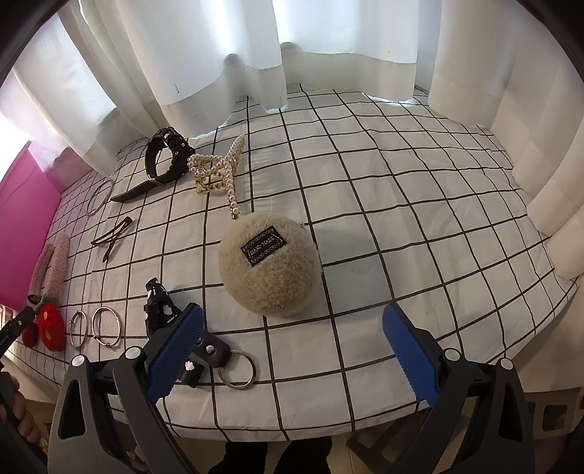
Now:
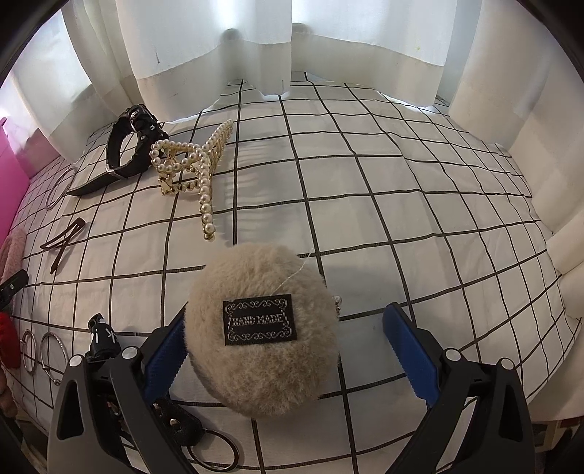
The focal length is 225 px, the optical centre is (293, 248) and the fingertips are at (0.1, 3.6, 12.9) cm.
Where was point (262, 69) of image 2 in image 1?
[263, 89]
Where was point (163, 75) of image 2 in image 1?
[183, 102]
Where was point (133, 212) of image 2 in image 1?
[174, 208]
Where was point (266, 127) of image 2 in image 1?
[271, 137]
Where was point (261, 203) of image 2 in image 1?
[270, 193]
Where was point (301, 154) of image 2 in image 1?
[297, 155]
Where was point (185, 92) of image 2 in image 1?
[203, 113]
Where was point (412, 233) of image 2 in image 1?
[381, 206]
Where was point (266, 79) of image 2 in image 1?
[267, 97]
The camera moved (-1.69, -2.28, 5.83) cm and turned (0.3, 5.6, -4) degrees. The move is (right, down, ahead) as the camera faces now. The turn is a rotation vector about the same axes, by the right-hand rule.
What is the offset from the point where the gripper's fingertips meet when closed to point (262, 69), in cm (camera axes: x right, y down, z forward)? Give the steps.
In image 1: (263, 89)
Lens distortion: too large to triangulate
Estimated depth: about 18.7 cm
Right of the camera: about -3.3 cm
Down from the camera: about -19.7 cm
Offset = (right, down, depth) - fingertips = (-3.3, -19.7, 18.7) - (0.1, 3.6, 12.9) = (-3.4, -23.3, 5.8) cm
Between the fingers? no
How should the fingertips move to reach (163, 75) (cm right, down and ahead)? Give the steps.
In image 1: (183, 102)
Lens distortion: too large to triangulate
Estimated depth: about 14.5 cm
Right of the camera: about -12.9 cm
Down from the camera: about -17.3 cm
Offset = (right, down, depth) - fingertips = (-12.9, -17.3, 14.5) - (0.1, 3.6, 12.9) = (-13.0, -20.9, 1.6) cm
Between the fingers? no
